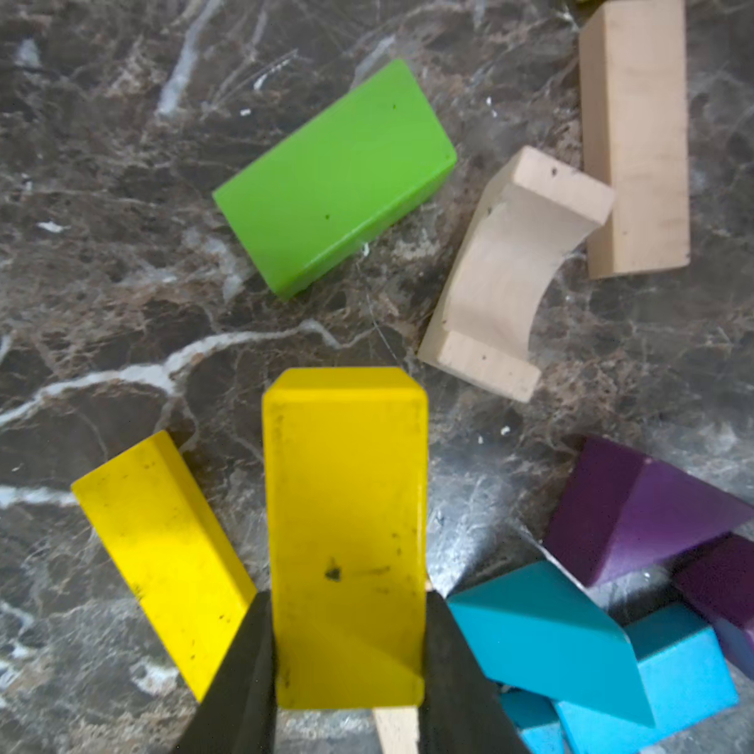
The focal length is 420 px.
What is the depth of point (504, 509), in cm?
15.1
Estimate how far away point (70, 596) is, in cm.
14.9
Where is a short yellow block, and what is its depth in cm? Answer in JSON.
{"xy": [345, 420], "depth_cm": 7.1}
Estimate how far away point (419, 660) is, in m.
0.078
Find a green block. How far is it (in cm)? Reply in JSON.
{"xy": [366, 161], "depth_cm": 11.1}
